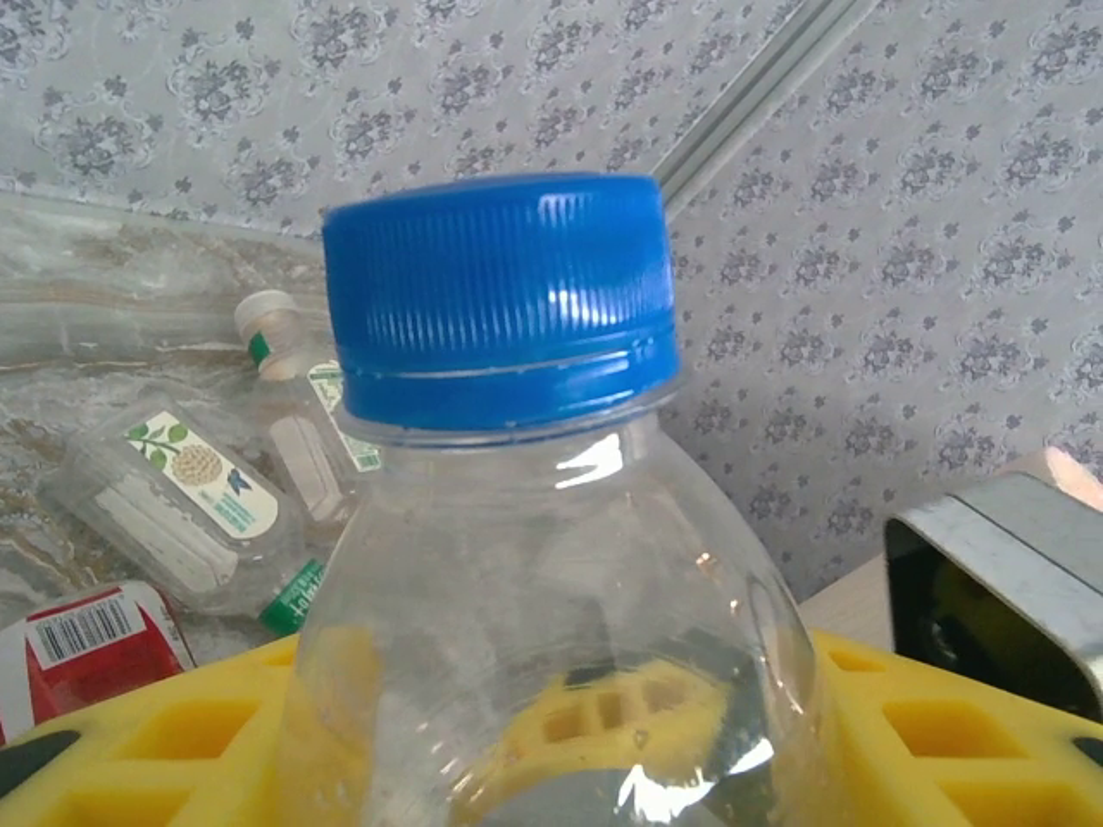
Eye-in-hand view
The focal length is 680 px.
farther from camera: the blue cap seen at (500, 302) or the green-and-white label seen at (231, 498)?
The green-and-white label.
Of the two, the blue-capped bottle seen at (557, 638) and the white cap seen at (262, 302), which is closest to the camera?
The blue-capped bottle.
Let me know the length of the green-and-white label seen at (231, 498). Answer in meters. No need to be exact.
0.08 meters.
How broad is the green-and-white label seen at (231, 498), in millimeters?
26 millimeters.
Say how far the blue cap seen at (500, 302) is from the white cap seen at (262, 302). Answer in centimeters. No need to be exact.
43 centimeters.
